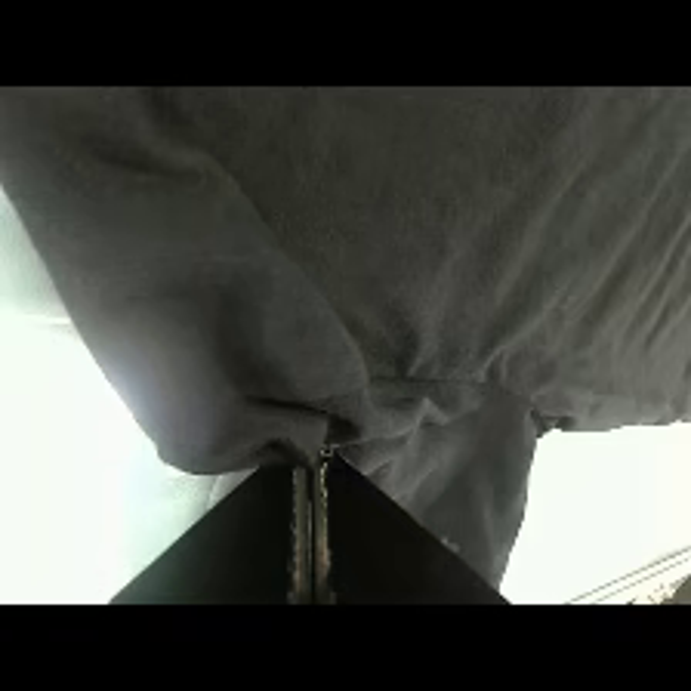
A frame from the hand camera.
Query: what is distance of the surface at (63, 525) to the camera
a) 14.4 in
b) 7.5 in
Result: b) 7.5 in
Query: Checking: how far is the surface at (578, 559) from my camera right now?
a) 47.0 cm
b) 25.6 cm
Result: a) 47.0 cm
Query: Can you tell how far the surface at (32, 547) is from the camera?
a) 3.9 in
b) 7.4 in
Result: b) 7.4 in
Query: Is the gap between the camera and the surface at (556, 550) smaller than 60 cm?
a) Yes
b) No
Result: a) Yes
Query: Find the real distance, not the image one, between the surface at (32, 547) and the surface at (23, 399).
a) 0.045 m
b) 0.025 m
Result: a) 0.045 m
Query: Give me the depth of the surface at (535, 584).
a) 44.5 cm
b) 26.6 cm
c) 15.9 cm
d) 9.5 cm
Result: a) 44.5 cm
